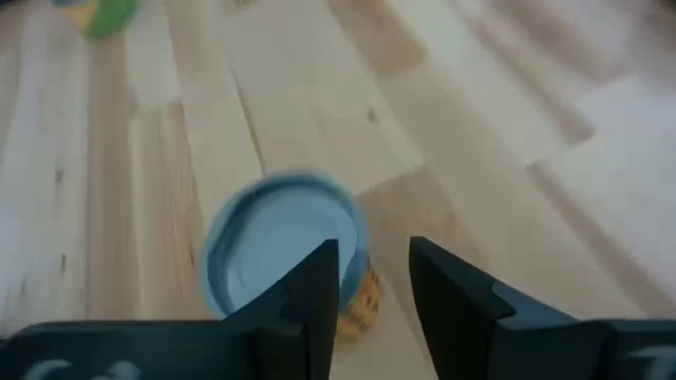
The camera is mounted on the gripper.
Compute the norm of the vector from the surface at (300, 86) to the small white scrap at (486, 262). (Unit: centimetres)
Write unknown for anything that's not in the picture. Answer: unknown
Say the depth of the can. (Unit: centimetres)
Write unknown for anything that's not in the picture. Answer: 13.1 centimetres
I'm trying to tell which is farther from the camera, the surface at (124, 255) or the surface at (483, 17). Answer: the surface at (483, 17)
